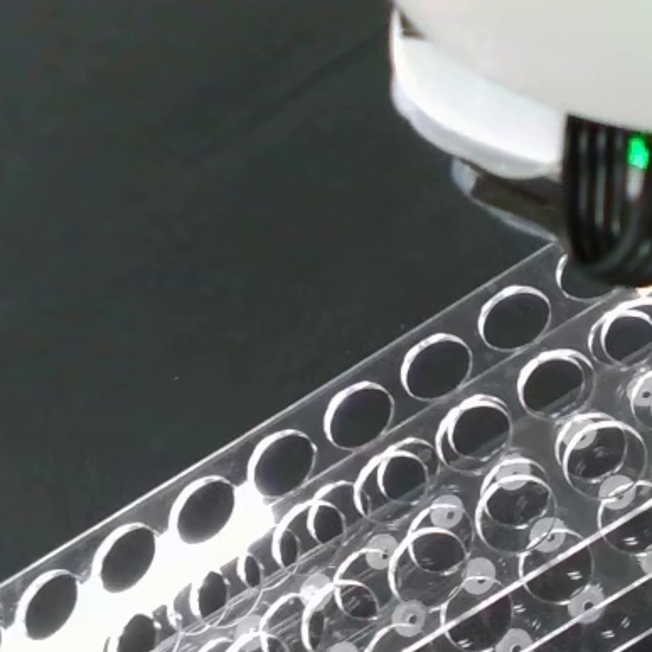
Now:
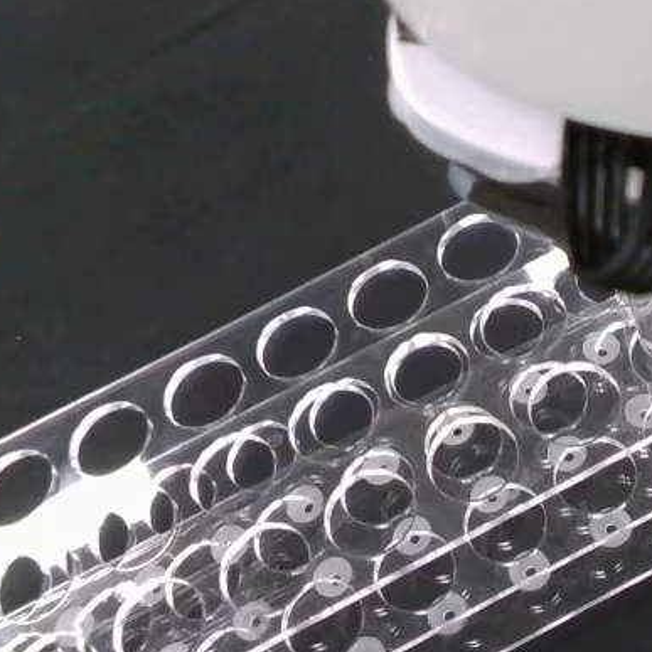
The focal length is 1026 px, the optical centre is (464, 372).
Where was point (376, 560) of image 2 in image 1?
[521, 556]
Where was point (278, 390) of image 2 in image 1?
[416, 411]
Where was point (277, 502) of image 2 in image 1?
[426, 511]
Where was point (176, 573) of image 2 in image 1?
[343, 578]
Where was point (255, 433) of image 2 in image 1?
[402, 450]
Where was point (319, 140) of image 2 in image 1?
[430, 176]
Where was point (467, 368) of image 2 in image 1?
[589, 377]
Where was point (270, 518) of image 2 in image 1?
[421, 525]
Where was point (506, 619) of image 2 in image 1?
[638, 608]
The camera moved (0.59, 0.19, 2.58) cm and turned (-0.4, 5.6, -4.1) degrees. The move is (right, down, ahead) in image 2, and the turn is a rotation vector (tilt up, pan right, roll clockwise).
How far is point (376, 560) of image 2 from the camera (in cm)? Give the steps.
Match in image 1: (521, 556)
Lens distortion: small
Corrected for the turn = (521, 556) rotated by (0.4, -5.6, 4.1) degrees = (408, 549)
Shift in x = 408 − 376 = 32 px
Pixels from centre = 408 − 464 = -56 px
Depth = (focal length × move right − pixels from centre × move ahead) / shift = (1026 × 0.59 − (-56) × 2.58) / 32 = (605.34 − (-144.48)) / 32 = 749.82 / 32 = 23.4 cm
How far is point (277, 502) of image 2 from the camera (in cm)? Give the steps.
Match in image 1: (426, 511)
Lens distortion: small
Corrected for the turn = (426, 511) rotated by (0.4, -5.6, 4.1) degrees = (315, 498)
Shift in x = 315 − 277 = 38 px
Pixels from centre = 315 − 464 = -149 px
Depth = (focal length × move right − pixels from centre × move ahead) / shift = (1026 × 0.59 − (-149) × 2.58) / 38 = (605.34 − (-384.42)) / 38 = 989.76 / 38 = 26.0 cm
